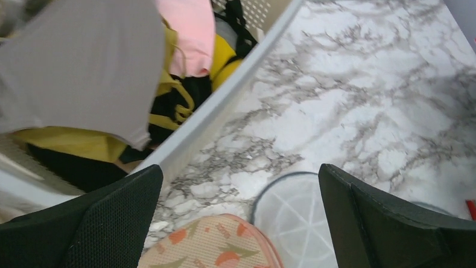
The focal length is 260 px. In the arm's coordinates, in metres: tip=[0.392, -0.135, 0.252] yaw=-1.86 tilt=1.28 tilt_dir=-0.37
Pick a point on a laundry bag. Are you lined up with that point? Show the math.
Laundry bag: pixel (219, 248)
Where the gripper would land if lowered straight down: (203, 214)
Offset right in the image ≈ 0.018 m
Offset up in the image ≈ -0.043 m
Image right, in the arm's axes = (cos(yaw), sin(yaw)) = (cos(-1.86), sin(-1.86)) = (-0.285, -0.958)
Image up, in the arm's axes = (-sin(yaw), cos(yaw)) = (0.958, -0.285)
Move = offset right * image right + offset up * image up = 0.018 * (-0.285, -0.958) + (-0.043) * (0.958, -0.285) = (-0.046, -0.005) m
Target = tip + move = (0.392, -0.135) + (-0.046, -0.005) = (0.346, -0.140) m
Length of the move = sqrt((-0.046)^2 + (-0.005)^2) = 0.046 m
Lined up (within 0.02 m)? 0.046 >= 0.02, so no
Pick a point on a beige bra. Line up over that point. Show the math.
Beige bra: pixel (78, 66)
Where the gripper would land if lowered straight down: (203, 214)
Offset right in the image ≈ -0.122 m
Offset up in the image ≈ 0.093 m
Image right, in the arm's axes = (cos(yaw), sin(yaw)) = (cos(-1.86), sin(-1.86)) = (-0.285, -0.958)
Image up, in the arm's axes = (-sin(yaw), cos(yaw)) = (0.958, -0.285)
Move = offset right * image right + offset up * image up = -0.122 * (-0.285, -0.958) + 0.093 * (0.958, -0.285) = (0.124, 0.090) m
Target = tip + move = (0.392, -0.135) + (0.124, 0.090) = (0.516, -0.045) m
Length of the move = sqrt(0.124^2 + 0.090^2) = 0.153 m
Lined up before moving (within 0.02 m)? 0.153 >= 0.02, so no
